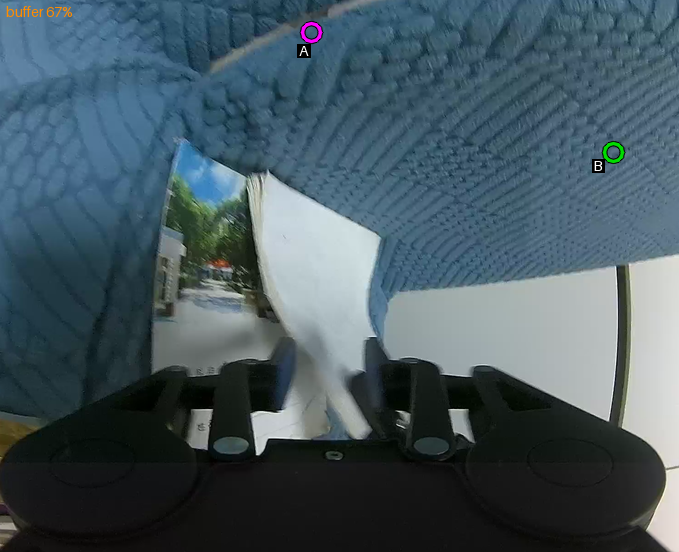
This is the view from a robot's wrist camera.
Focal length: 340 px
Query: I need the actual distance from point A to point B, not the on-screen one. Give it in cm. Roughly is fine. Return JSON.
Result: {"result_cm": 20}
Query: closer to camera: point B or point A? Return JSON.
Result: {"result": "point A"}
